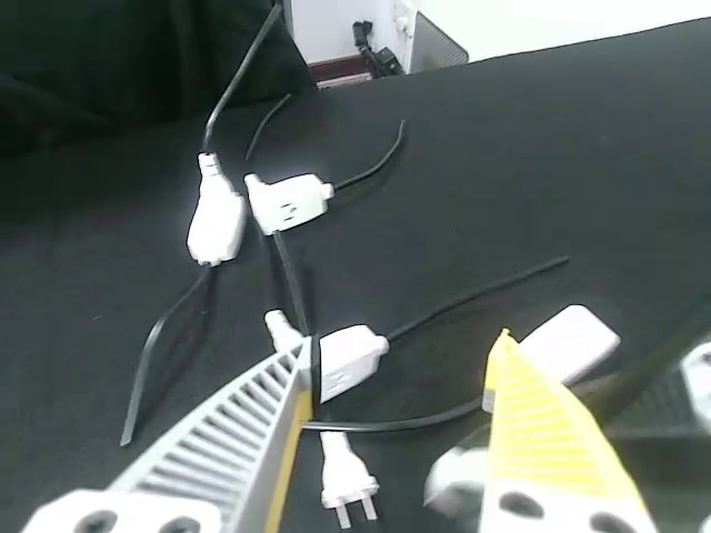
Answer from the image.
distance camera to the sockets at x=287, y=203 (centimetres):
34.4
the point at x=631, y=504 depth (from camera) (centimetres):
7.3
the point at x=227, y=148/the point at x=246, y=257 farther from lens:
point at x=227, y=148
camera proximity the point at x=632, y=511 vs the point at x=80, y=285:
point at x=632, y=511
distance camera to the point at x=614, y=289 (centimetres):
31.4
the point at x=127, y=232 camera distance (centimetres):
35.0
